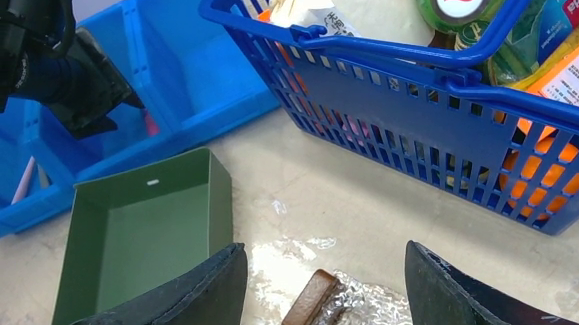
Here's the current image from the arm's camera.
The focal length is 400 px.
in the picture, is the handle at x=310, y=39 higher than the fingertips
Yes.
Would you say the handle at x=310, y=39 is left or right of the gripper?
Left.
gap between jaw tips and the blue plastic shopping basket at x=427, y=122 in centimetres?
Approximately 20.4cm.
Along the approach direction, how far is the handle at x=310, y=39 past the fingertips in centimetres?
Approximately 19.1cm.
